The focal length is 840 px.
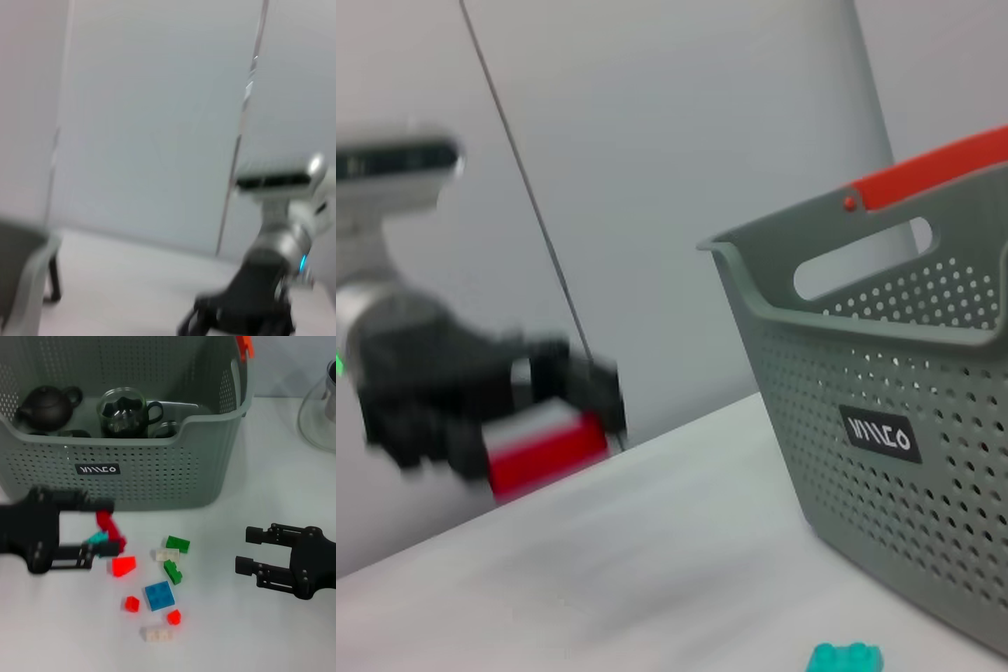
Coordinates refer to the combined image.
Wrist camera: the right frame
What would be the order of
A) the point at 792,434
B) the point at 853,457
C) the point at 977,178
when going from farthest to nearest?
the point at 977,178, the point at 792,434, the point at 853,457

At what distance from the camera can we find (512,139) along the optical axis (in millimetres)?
796

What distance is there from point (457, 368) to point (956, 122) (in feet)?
1.716

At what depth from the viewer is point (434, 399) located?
0.407 meters

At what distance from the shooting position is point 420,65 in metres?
0.762

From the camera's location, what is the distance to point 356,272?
1.533 feet

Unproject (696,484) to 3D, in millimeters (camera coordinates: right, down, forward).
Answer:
(20, 120, 682)

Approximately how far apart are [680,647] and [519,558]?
0.226 m

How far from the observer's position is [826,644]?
411 mm

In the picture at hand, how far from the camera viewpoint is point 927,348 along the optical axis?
0.325 metres

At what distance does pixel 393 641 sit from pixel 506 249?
366 mm

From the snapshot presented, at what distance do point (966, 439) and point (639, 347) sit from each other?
1.819ft

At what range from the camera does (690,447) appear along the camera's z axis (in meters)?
0.766

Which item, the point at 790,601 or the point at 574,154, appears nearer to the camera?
the point at 790,601

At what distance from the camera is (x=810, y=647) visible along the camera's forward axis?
0.433 meters

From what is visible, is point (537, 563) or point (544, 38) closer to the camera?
point (537, 563)

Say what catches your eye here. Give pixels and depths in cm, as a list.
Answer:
- bin (969, 461): 33.3 cm

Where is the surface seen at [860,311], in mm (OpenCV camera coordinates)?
(129, -17, 582)
